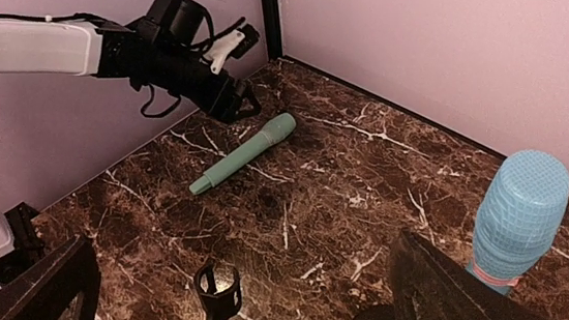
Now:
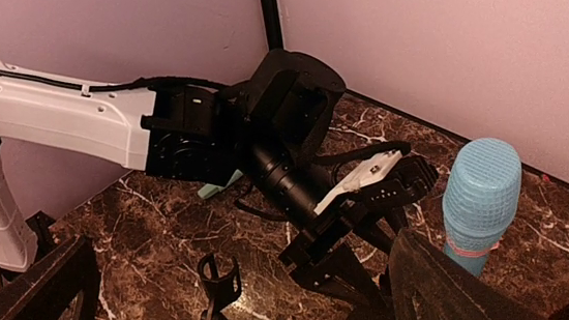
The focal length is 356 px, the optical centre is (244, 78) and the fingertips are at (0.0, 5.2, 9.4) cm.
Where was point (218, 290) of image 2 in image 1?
[218, 306]
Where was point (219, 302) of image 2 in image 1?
[218, 317]
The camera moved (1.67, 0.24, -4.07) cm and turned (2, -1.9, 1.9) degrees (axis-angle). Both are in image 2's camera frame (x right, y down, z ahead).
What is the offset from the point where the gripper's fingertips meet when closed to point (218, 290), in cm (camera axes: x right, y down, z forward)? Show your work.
Match in image 1: (218, 306)
Lens distortion: too large to triangulate
Estimated depth ≈ 28.2 cm
Right of the camera ≈ -2.3 cm
Down from the camera ≈ 19.1 cm
Offset = (right, down, depth) − fingertips = (-2.3, 19.1, 28.2) − (0.0, 5.2, 9.4) = (-2.3, 13.9, 18.8) cm
Between the fingers? no
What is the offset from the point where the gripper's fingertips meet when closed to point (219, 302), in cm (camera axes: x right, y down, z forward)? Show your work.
Match in image 1: (218, 317)
Lens distortion: too large to triangulate
Estimated depth ≈ 28.7 cm
Right of the camera ≈ -2.3 cm
Down from the camera ≈ 20.9 cm
Offset = (right, down, depth) − fingertips = (-2.3, 20.9, 28.7) − (0.0, 5.2, 9.4) = (-2.3, 15.7, 19.3) cm
Between the fingers? no
